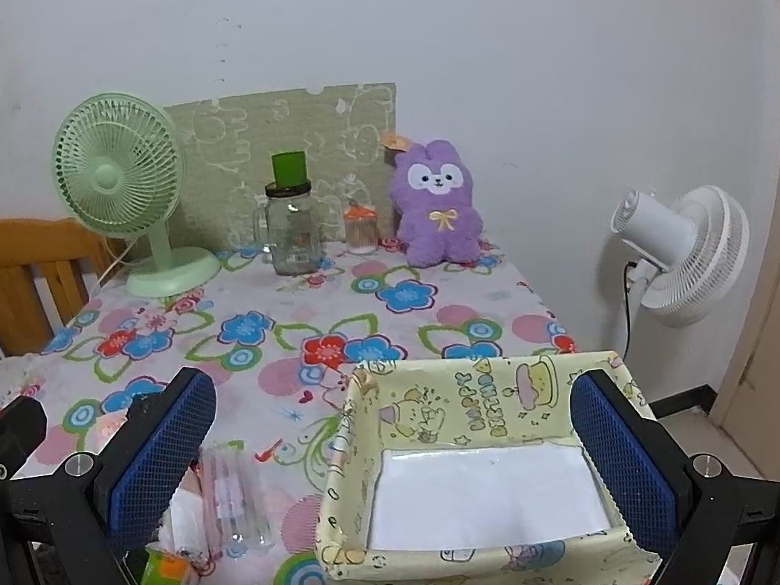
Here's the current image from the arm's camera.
<question>Someone wants to drag the purple plush to the patterned green board at (230, 138). Do they drag it right or left in the picture?</question>
<answer>Left</answer>
<question>The yellow box at (459, 403) stays put while the green fan at (117, 151) is moved to it. Is that move closer to the camera or farther from the camera?</question>
<answer>Closer</answer>
<question>Looking at the gripper camera image, is the purple plush narrower than 0.066 metres? Yes or no?</question>
<answer>No</answer>
